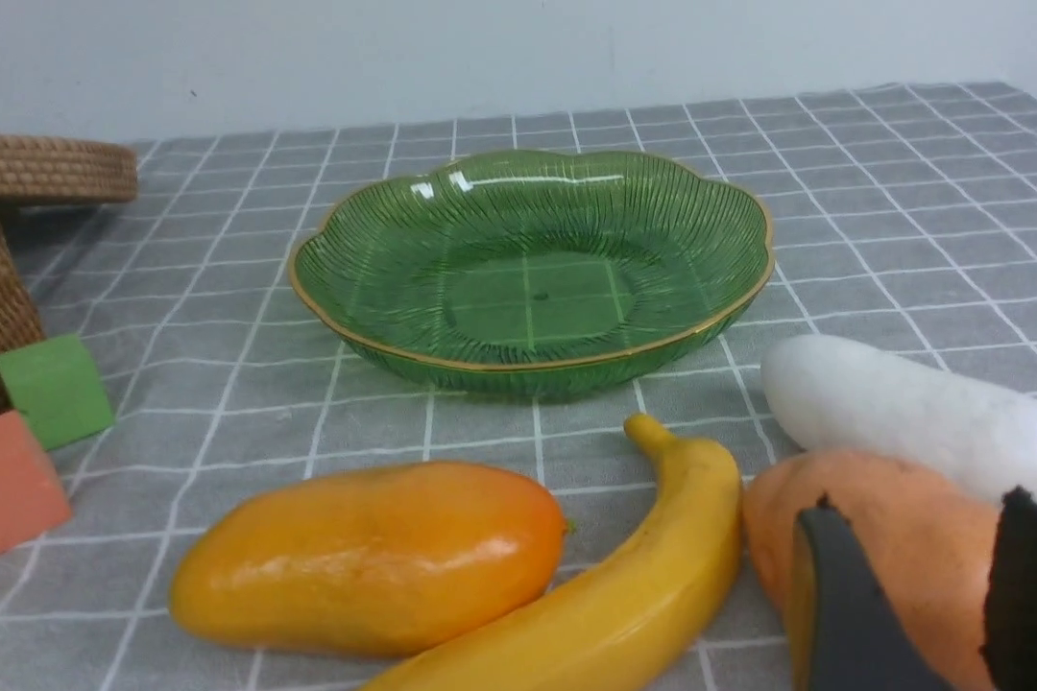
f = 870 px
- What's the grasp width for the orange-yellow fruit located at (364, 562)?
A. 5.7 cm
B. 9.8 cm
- A. 5.7 cm
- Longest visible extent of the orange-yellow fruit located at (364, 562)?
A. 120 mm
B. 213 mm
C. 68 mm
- A. 120 mm
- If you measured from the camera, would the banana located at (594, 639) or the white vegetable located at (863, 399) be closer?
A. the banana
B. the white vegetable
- A. the banana
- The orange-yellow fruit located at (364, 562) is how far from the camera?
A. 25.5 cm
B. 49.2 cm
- A. 25.5 cm
